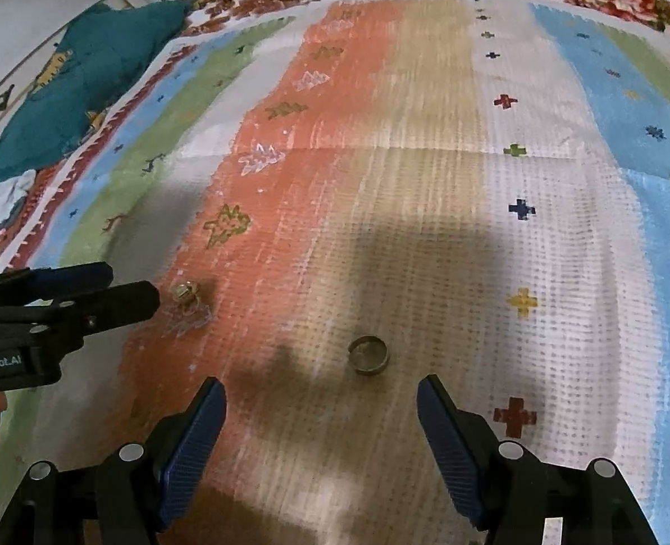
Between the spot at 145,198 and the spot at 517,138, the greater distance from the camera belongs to the spot at 145,198.
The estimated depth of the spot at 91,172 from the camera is 37.9 cm.
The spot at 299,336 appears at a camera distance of 17.4 cm.
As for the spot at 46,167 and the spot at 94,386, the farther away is the spot at 46,167.
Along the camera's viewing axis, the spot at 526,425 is 12.1 cm out.
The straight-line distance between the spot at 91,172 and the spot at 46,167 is 24.1 cm.
